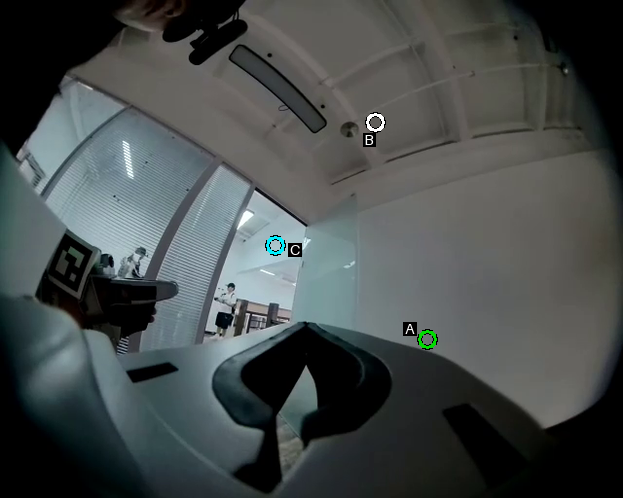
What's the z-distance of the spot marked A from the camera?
About 2.9 feet

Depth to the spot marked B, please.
About 5.4 feet

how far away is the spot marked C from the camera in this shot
About 11.5 feet

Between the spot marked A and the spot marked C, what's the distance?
About 10.7 feet

